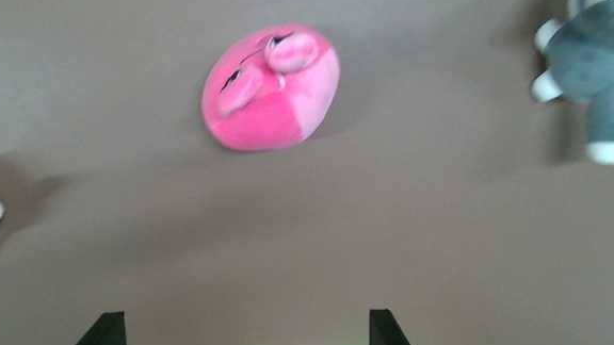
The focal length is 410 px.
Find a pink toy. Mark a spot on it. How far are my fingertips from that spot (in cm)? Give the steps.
Where the fingertips would meet: at (248, 316), depth ≈ 16.4 cm
Pink toy: at (271, 85), depth ≈ 45.8 cm
Ahead = object depth − fingertip depth = 45.8 − 16.4 = 29.4 cm
Right of the fingertips ≈ 0.6 cm
Down from the fingertips ≈ -15.0 cm
Total distance = √(ahead² + right² + down²) = √(29.4² + 0.6² + (-15.0)²) = 33.0 cm
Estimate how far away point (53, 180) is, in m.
0.64
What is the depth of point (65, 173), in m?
0.64
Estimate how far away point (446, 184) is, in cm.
64.5
